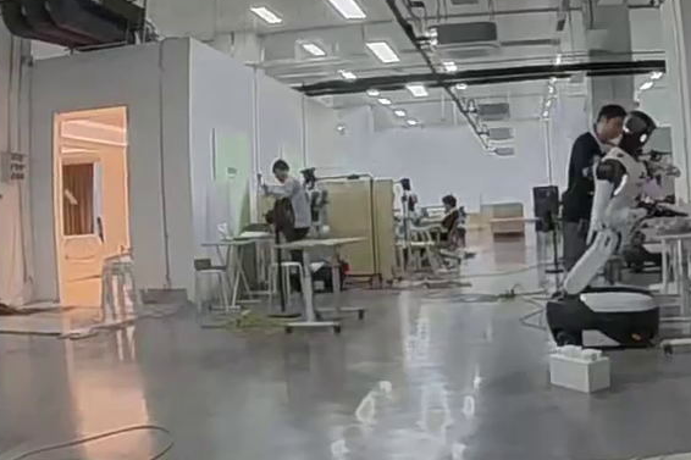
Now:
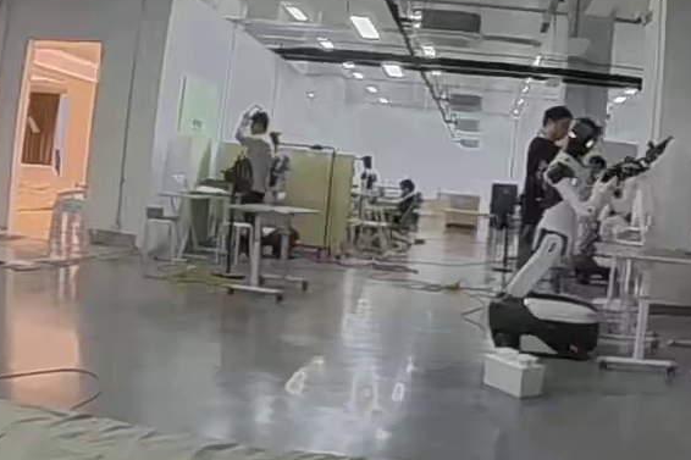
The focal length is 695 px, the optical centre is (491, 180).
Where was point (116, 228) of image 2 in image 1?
[167, 285]
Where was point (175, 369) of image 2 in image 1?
[244, 412]
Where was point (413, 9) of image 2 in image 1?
[427, 27]
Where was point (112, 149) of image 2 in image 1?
[152, 208]
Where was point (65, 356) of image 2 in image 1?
[133, 415]
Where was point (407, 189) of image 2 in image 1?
[449, 206]
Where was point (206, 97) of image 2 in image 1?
[237, 144]
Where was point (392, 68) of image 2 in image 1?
[416, 89]
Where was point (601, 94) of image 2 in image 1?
[627, 83]
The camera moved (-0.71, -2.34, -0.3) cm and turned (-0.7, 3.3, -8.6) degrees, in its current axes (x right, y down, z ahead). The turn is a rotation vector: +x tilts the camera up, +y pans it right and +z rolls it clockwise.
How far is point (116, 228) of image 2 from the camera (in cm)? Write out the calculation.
Same point in image 1: (167, 285)
Lens distortion: too large to triangulate
Estimated depth ≈ 661.7 cm
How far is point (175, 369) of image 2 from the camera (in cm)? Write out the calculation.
Same point in image 1: (244, 412)
Lens distortion: too large to triangulate
Estimated depth ≈ 325.0 cm
